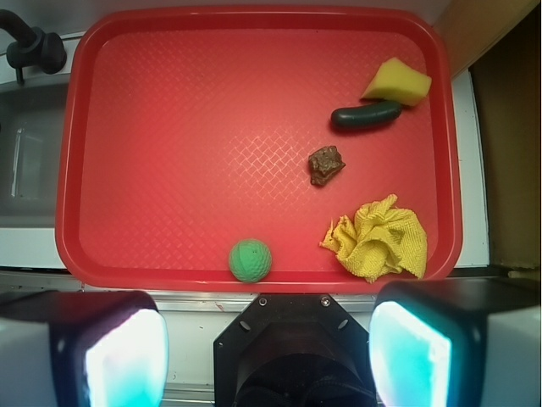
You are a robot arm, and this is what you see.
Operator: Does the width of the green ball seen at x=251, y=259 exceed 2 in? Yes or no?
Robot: No
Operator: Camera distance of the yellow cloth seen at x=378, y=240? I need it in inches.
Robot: 10.0 in
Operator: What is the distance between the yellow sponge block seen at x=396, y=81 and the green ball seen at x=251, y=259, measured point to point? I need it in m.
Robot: 0.223 m
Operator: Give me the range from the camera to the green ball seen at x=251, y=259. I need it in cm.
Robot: 25.3 cm
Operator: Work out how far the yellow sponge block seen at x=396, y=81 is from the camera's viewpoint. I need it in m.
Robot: 0.266 m
